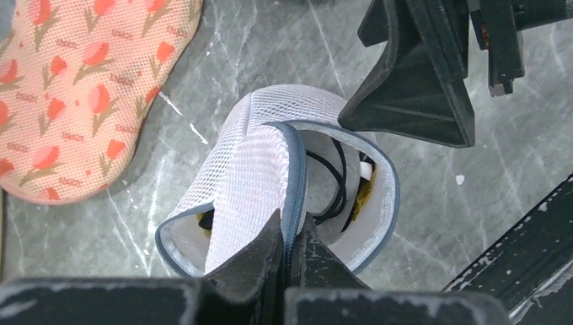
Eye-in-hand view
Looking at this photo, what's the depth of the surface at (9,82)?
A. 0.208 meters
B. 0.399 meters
B
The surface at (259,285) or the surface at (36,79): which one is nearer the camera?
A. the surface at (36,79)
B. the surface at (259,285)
B
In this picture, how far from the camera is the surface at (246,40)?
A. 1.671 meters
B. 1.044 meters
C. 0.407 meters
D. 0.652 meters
C
